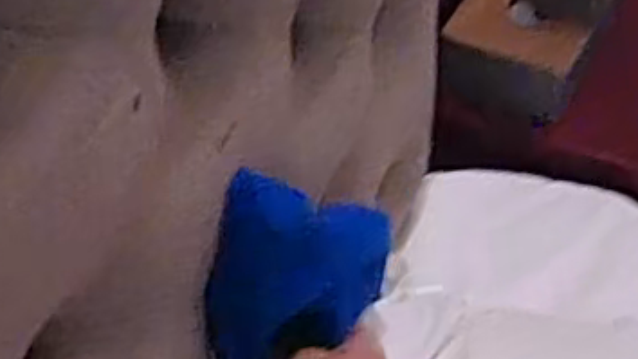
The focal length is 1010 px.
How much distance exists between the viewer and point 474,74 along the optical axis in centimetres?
107.0

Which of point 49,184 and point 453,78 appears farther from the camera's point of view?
point 453,78

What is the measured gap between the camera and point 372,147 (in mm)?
703

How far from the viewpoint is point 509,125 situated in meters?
1.057

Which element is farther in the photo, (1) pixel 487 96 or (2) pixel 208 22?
(1) pixel 487 96

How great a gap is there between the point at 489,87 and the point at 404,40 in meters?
0.387

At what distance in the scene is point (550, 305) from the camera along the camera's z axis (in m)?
0.859

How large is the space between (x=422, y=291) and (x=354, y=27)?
22.3cm

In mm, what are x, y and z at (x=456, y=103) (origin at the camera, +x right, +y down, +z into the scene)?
(148, -81, 1083)

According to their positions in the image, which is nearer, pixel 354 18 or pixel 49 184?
pixel 49 184

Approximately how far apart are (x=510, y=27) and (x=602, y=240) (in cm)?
22.8

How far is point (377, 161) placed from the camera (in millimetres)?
723

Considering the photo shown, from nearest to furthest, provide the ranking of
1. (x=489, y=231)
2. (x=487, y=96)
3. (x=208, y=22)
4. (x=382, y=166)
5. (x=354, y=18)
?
(x=208, y=22), (x=354, y=18), (x=382, y=166), (x=489, y=231), (x=487, y=96)

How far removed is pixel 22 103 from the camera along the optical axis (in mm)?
318

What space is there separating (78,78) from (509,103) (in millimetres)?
768

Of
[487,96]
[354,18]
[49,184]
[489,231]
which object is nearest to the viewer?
[49,184]

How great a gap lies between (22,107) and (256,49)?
16.4 centimetres

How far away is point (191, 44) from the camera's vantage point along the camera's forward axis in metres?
0.414

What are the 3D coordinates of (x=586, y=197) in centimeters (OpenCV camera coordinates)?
(24.7, 1.7, 92.1)

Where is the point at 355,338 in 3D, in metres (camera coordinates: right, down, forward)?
(0.018, 0.077, 0.501)

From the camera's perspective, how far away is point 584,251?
884 mm

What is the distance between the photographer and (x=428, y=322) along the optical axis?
26.83 inches

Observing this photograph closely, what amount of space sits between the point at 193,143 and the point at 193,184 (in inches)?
0.75
